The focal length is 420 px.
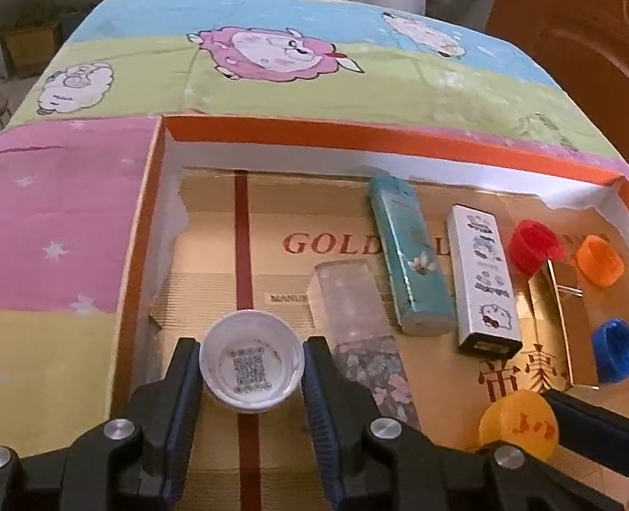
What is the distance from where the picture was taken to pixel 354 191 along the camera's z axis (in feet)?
0.658

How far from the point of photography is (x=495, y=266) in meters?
0.170

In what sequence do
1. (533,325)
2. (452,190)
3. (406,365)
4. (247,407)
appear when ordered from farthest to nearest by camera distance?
(452,190) → (533,325) → (406,365) → (247,407)

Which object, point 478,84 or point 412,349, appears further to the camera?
point 478,84

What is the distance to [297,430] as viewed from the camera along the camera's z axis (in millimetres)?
125

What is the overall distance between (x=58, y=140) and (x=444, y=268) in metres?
0.208

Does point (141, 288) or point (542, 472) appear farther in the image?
point (141, 288)

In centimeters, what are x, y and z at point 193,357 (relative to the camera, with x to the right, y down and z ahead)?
(-3.2, 2.8, 10.6)

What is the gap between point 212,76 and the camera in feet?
0.842

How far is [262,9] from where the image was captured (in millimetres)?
362

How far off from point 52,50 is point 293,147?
1.623m

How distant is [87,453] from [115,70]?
0.264 metres

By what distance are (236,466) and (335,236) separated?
104 millimetres

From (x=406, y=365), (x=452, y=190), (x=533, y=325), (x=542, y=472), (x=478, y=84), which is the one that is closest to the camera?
(x=542, y=472)

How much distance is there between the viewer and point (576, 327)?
0.149 metres

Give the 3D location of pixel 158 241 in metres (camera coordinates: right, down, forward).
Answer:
(-0.060, -0.005, 0.154)

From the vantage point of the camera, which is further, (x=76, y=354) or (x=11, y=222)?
(x=11, y=222)

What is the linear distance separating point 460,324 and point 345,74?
21.4 centimetres

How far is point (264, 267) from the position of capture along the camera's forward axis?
16.4 centimetres

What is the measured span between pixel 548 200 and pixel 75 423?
10.71 inches

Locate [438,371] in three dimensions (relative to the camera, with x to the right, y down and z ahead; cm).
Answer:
(4.7, 4.3, 14.8)

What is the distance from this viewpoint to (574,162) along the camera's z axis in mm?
222

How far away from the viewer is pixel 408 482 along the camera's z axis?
6.7cm
